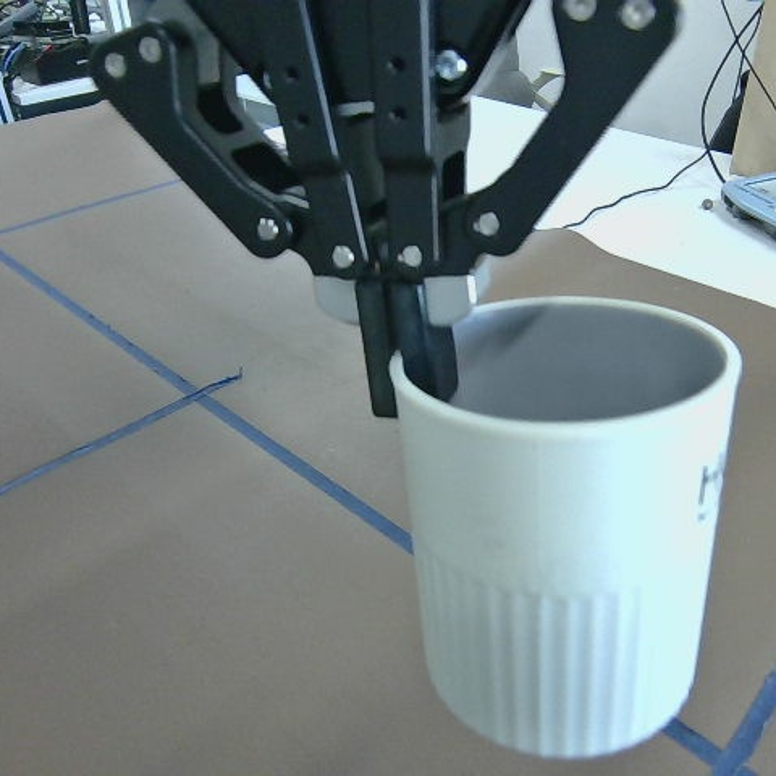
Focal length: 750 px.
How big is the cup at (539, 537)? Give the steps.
True size ≈ 12.1 cm
Edge pixels: (508, 746), (575, 298)
Size in the image = √((575 − 508)² + (746 − 298)²) = 453 px
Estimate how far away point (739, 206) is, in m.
1.038
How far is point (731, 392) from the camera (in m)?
0.168
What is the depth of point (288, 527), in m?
0.428
